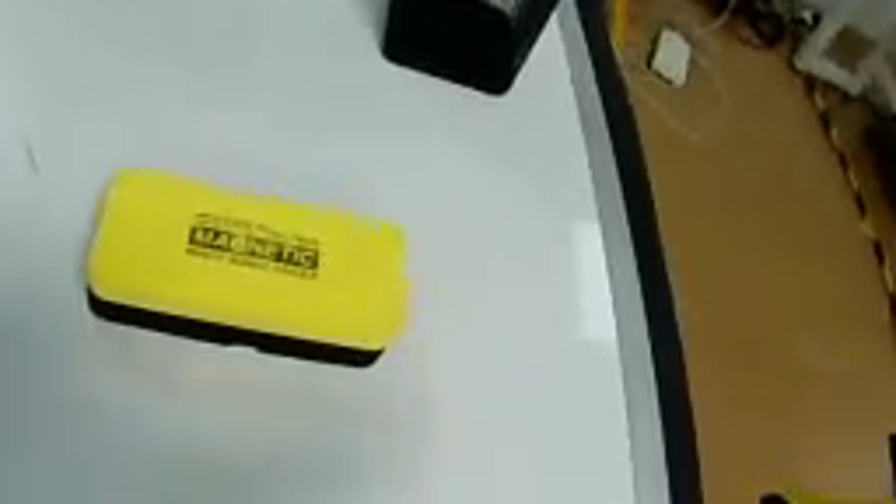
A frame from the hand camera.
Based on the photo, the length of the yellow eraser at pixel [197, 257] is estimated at 11.1 centimetres.
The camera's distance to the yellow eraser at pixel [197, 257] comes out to 25.2 centimetres.
